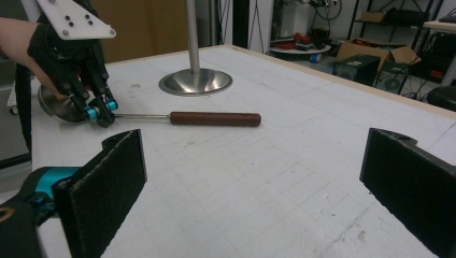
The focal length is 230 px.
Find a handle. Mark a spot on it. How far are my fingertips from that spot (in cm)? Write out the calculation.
Where the fingertips would meet: at (246, 142), depth ≈ 11.2 cm
Handle: at (215, 118), depth ≈ 32.2 cm
Ahead = object depth - fingertip depth = 32.2 - 11.2 = 21.0 cm
Right of the fingertips ≈ -2.5 cm
Down from the fingertips ≈ -2.0 cm
Straight-line distance = sqrt(ahead^2 + right^2 + down^2) = sqrt(21.0^2 + (-2.5)^2 + (-2.0)^2) = 21.2 cm
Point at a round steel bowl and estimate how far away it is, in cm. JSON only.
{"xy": [56, 105], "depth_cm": 31.9}
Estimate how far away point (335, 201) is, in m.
0.211
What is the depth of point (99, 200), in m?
0.062
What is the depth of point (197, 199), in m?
0.215
